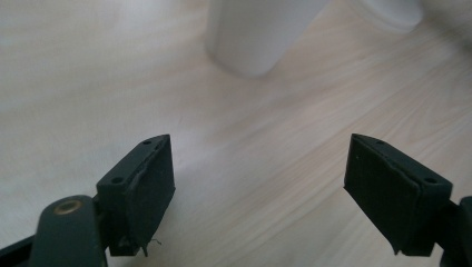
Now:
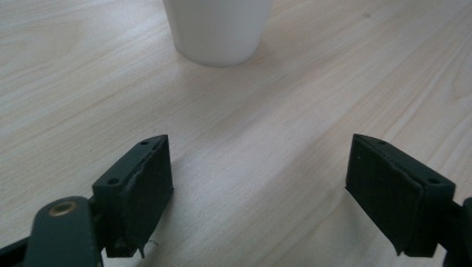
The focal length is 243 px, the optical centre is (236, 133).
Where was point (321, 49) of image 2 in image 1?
[322, 78]
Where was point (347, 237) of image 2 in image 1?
[320, 233]
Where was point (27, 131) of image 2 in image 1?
[66, 97]
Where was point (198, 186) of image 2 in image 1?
[212, 173]
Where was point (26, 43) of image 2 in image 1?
[68, 12]
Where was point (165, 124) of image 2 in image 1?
[189, 115]
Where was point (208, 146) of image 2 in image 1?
[223, 141]
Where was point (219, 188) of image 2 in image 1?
[228, 178]
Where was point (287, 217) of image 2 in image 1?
[278, 210]
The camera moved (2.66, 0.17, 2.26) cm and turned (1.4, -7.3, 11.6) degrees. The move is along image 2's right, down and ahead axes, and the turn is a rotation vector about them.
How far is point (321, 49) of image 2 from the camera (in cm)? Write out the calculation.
In image 1: (322, 78)
Lens distortion: small
With the camera's turn undone = (322, 78) rotated by (-1.4, 7.3, -11.6) degrees = (345, 61)
Shift in x = 345 - 321 = 24 px
Pixels from centre = 345 - 236 = 109 px
Depth = (focal length × move right - pixels from centre × move ahead) / shift = (243 × 2.66 - 109 × 2.26) / 24 = (646.38 - 246.34) / 24 = 400.04 / 24 = 16.7 cm
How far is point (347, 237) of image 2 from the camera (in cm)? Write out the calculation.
In image 1: (320, 233)
Lens distortion: small
With the camera's turn undone = (320, 233) rotated by (-1.4, 7.3, -11.6) degrees = (378, 223)
Shift in x = 378 - 347 = 31 px
Pixels from centre = 378 - 236 = 142 px
Depth = (focal length × move right - pixels from centre × move ahead) / shift = (243 × 2.66 - 142 × 2.26) / 31 = (646.38 - 320.92) / 31 = 325.46 / 31 = 10.5 cm
